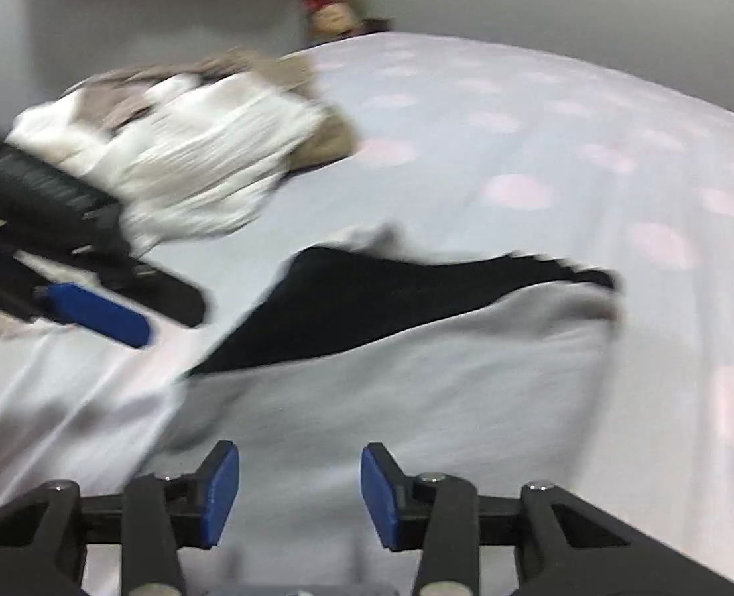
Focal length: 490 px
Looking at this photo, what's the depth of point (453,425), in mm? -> 215 mm.
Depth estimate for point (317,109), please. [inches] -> 18.9 in.
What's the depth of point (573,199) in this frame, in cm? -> 41.6 cm.
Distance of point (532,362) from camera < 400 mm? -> Yes.
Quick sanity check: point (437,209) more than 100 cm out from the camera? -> No.
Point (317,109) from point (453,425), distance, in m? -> 0.372 m.
